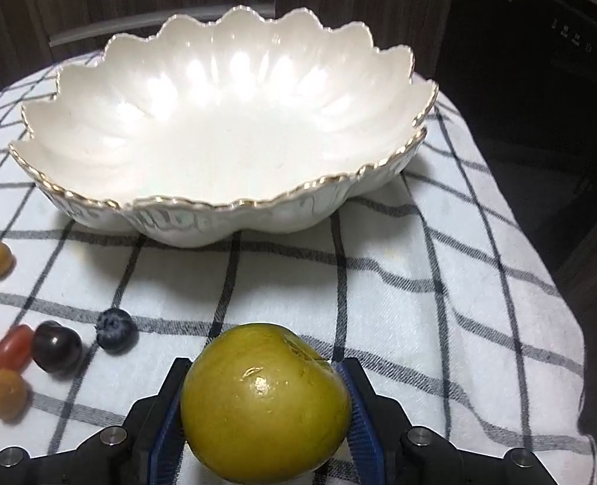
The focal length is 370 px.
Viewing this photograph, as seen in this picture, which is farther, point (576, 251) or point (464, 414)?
point (576, 251)

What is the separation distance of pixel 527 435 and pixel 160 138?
0.313 meters

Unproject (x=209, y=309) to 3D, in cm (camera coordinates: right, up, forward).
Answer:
(-4.5, -3.4, 18.0)

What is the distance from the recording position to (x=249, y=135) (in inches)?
10.55

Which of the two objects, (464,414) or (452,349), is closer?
(464,414)

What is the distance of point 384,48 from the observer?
0.810 metres

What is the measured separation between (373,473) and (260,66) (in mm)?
336

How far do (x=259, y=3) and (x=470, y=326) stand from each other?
32.31 inches

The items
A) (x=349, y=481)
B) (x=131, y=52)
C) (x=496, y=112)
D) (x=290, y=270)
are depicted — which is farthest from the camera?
(x=496, y=112)

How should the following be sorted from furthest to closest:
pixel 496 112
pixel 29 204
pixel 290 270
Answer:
pixel 496 112, pixel 29 204, pixel 290 270

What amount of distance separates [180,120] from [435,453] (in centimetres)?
29.5

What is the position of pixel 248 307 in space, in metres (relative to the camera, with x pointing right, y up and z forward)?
(-0.025, -0.033, 0.182)

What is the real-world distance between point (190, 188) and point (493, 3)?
0.671m

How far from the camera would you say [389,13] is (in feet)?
2.410

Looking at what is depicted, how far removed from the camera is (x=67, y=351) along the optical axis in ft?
0.462

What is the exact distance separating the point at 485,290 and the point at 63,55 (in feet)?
3.411

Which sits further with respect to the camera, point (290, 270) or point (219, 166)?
point (219, 166)

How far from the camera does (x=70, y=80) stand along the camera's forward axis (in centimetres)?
23.9

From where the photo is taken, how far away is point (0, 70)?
0.695 meters

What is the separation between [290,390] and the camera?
7.8cm

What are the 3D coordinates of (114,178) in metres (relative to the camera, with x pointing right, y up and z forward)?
(-0.128, 0.047, 0.231)

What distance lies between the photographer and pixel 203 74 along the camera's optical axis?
1.029ft

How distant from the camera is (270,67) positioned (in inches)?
12.43
